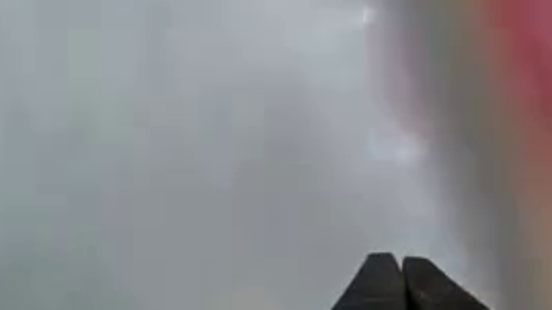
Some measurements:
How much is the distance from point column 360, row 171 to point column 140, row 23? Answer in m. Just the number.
0.07
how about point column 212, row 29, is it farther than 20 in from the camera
No.
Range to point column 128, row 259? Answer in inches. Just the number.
7
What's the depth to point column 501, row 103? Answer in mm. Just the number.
142
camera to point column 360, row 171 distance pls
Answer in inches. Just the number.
7
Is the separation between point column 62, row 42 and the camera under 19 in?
Yes.
